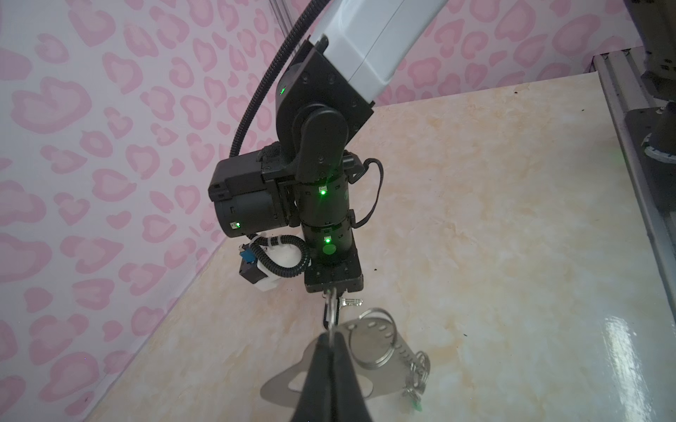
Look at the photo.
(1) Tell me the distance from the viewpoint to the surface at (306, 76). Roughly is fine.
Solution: 154mm
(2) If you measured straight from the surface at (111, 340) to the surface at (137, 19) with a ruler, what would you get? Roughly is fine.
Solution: 587mm
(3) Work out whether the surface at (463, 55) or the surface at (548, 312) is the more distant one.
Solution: the surface at (463, 55)
